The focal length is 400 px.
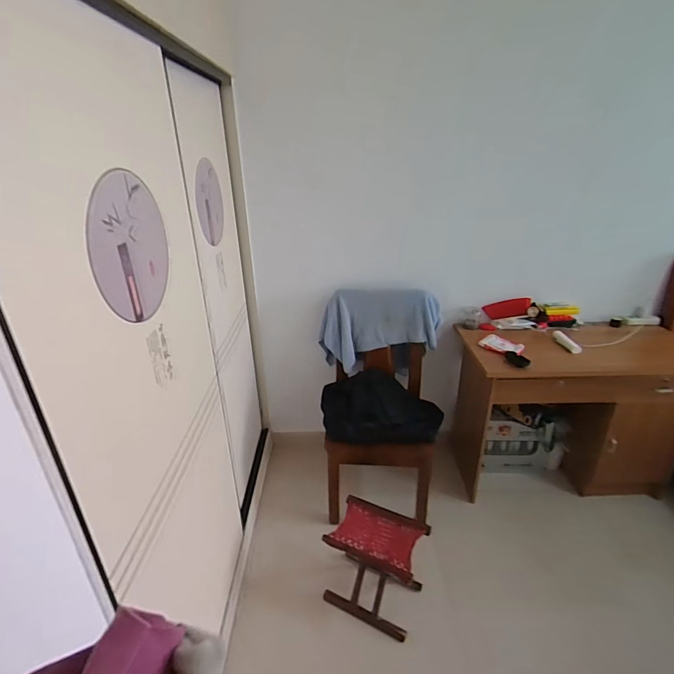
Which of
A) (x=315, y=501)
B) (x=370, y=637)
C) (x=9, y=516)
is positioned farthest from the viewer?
(x=315, y=501)

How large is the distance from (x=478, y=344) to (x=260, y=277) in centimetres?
103.6

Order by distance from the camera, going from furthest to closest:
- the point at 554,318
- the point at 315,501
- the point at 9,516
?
the point at 554,318
the point at 315,501
the point at 9,516

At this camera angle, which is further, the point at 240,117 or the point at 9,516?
the point at 240,117

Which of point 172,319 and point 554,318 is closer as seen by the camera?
point 172,319

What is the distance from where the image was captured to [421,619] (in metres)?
1.451

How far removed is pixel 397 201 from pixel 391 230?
16.6 cm

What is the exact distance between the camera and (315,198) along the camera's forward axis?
1.774 m

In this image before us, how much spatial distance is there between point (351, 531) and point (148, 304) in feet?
3.481

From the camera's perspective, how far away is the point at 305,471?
186.5cm

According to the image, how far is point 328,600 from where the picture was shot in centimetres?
149.8

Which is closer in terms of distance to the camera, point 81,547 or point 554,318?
point 81,547

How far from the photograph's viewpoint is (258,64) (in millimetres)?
1615

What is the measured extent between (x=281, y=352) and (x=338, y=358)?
282 millimetres

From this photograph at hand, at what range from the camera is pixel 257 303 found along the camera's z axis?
1.922m

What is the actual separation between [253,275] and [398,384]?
85.0cm

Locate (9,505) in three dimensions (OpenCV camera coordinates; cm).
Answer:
(-41.5, 21.3, 51.3)

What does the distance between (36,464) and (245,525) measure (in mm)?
1290

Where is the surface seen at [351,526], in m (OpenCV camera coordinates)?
(0.051, 0.677, 1.448)

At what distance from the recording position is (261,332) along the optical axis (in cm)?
196.7

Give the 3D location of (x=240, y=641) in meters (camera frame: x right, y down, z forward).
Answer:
(-0.339, 1.066, 1.417)

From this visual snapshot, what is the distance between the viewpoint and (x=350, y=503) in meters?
1.535

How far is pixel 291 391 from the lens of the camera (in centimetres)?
197.2
